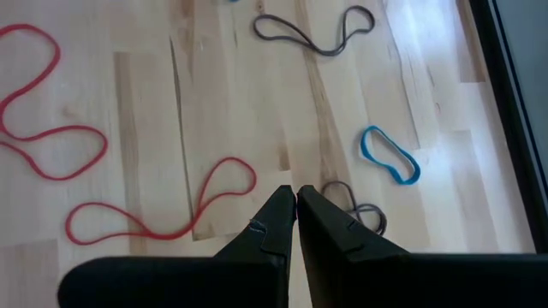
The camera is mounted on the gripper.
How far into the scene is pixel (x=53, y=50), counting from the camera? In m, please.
about 0.205 meters
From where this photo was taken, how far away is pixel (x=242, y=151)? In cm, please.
about 23.3 centimeters
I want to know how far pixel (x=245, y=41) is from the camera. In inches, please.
about 9.8 inches
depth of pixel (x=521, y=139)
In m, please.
about 0.310 meters
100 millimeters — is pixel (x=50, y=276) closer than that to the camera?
no
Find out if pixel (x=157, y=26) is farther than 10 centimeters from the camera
yes
